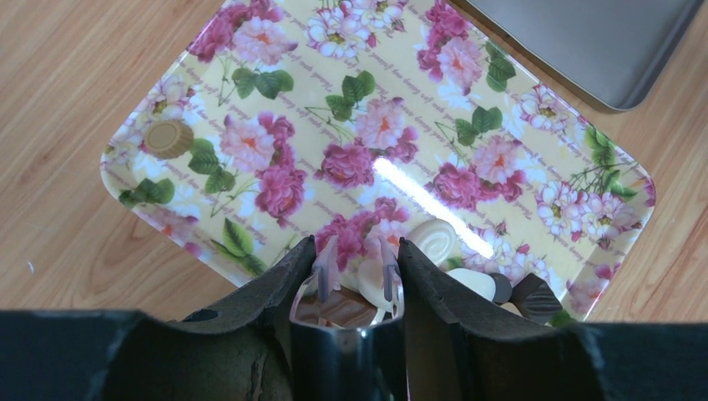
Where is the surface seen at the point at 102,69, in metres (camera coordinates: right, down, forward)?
(-0.155, -0.080, 0.214)

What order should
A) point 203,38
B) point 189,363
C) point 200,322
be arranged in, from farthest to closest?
point 203,38
point 200,322
point 189,363

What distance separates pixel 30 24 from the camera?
210mm

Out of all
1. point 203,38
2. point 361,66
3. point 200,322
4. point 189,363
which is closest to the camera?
point 189,363

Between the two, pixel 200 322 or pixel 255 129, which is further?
pixel 255 129

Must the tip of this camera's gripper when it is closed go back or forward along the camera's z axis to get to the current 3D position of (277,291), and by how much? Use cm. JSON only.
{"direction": "back", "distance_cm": 5.9}

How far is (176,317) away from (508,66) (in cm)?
26.0

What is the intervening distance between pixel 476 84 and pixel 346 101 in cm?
8.8

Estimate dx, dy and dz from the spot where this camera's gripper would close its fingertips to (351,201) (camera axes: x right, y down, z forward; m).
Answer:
(-0.005, -0.019, 0.077)

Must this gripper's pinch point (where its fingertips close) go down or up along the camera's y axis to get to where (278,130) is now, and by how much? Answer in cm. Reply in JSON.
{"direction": "up", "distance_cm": 6.2}

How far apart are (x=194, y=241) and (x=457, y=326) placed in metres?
0.18

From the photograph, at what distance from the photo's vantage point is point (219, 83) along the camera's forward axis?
0.22 meters

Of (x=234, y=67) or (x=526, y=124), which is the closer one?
(x=234, y=67)

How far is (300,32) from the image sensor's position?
0.23m

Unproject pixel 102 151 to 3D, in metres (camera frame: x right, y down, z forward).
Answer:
(-0.154, -0.031, 0.213)

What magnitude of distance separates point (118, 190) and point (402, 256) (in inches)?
6.61

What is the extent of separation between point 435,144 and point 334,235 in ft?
0.29

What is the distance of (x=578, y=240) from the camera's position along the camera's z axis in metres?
0.25

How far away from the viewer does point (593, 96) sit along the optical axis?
24.3cm

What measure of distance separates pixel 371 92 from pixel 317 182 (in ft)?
0.22

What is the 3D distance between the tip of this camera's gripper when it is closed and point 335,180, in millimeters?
84

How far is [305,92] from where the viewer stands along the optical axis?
0.23m

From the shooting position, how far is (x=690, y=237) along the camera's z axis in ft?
0.86

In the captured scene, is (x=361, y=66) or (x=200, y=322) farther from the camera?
(x=361, y=66)

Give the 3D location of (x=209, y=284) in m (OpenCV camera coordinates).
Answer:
(-0.092, 0.049, 0.219)

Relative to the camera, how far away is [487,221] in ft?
0.78

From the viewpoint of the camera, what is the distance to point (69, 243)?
0.686 feet
